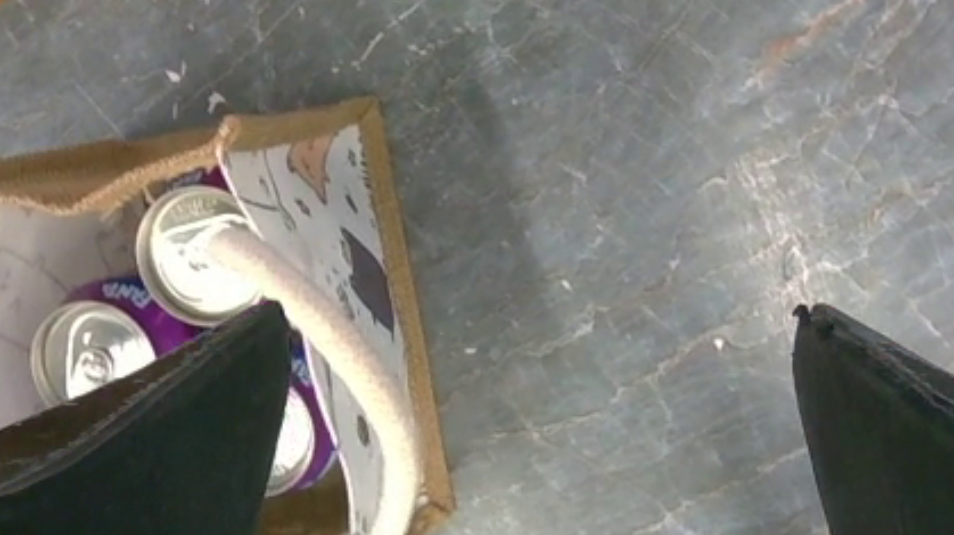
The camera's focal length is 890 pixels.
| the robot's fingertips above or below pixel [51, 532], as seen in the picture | Above |
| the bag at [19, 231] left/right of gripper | Left |
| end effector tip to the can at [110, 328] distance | 25.9 centimeters |
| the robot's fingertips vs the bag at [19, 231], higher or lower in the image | Lower |
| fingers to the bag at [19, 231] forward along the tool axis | 14.6 centimeters |
